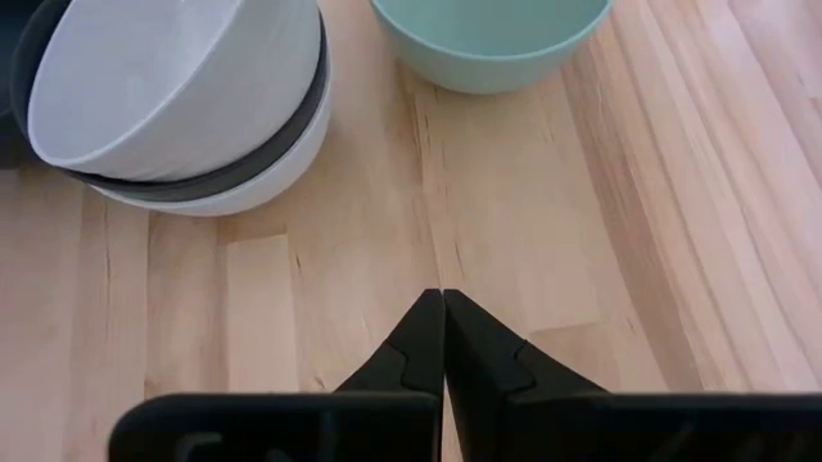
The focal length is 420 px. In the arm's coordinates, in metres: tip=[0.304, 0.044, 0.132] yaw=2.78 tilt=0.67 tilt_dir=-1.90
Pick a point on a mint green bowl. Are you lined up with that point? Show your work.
Mint green bowl: at (495, 32)
Spot straight below the gripper: (433, 338)
Offset right in the picture: about 0.047 m
Offset up in the picture: about 0.208 m
Picture right, in the arm's axes = (cos(yaw), sin(yaw)) = (cos(2.78), sin(2.78)) = (-0.935, 0.354)
Picture up, in the arm's axes = (-sin(yaw), cos(yaw)) = (-0.354, -0.935)
Move = offset right * picture right + offset up * picture up = 0.047 * (-0.935, 0.354) + 0.208 * (-0.354, -0.935) = (-0.118, -0.178) m
New position = tip + move = (0.304, 0.044) + (-0.118, -0.178) = (0.186, -0.134) m
Length of the move = sqrt((-0.118)^2 + (-0.178)^2) = 0.214 m
Lined up (within 0.02 m)? 0.214 >= 0.02, so no
